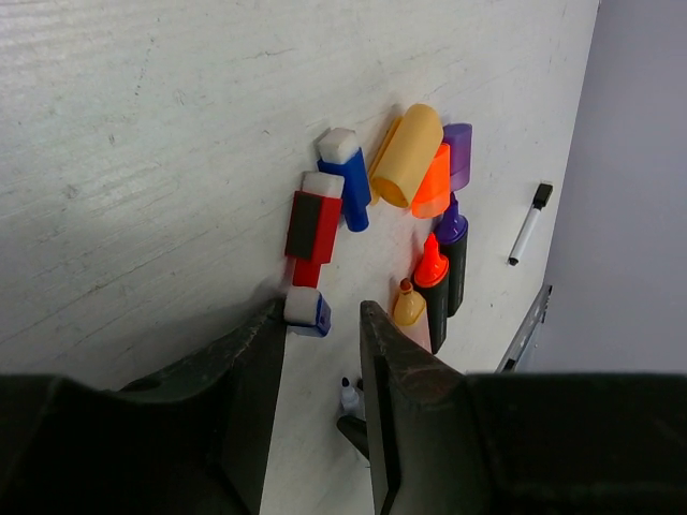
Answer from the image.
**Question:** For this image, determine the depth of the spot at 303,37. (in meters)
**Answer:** 0.128

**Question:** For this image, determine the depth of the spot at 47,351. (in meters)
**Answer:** 0.092

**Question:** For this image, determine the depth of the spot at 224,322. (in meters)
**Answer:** 0.134

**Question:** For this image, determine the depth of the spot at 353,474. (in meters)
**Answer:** 0.256

